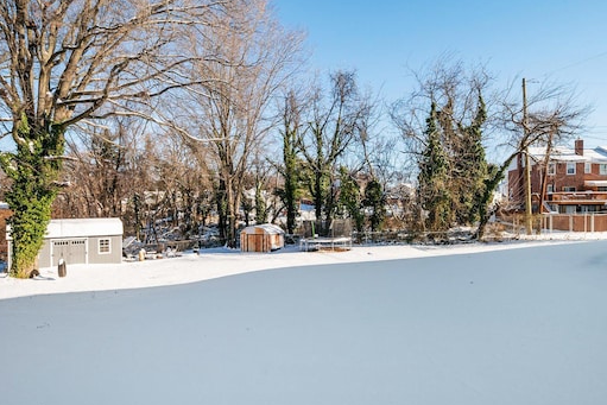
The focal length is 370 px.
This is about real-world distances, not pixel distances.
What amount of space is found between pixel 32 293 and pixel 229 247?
517 inches

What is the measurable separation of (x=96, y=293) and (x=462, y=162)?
17002 millimetres

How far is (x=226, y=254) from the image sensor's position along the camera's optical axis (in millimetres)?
15723

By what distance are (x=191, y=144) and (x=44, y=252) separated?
6535 mm

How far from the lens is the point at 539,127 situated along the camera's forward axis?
16674 millimetres

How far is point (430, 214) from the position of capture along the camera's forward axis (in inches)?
708

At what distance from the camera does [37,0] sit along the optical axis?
8.53m

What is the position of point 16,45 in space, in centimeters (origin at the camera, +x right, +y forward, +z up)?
(-675, 872, 367)

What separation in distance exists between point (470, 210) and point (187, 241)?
46.9ft

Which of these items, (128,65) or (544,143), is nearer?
(128,65)

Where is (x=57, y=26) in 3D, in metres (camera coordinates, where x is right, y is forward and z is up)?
(-5.96, 9.02, 4.25)

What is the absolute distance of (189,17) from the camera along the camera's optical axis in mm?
9971

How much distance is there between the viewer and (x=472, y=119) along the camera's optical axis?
19.0 meters

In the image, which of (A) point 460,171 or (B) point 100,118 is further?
(A) point 460,171

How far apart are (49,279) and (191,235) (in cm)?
1407

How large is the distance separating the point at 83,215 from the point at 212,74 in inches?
548

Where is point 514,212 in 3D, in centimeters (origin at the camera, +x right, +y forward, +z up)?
(1206, 2111, -56)

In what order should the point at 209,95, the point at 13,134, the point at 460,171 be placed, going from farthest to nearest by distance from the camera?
the point at 460,171 > the point at 209,95 > the point at 13,134

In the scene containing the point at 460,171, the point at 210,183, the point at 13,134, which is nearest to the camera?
the point at 13,134

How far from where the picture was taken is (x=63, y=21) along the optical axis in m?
8.62

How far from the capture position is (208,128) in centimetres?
1859

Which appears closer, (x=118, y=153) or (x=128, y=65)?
(x=128, y=65)

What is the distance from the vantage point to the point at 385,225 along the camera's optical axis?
19803mm
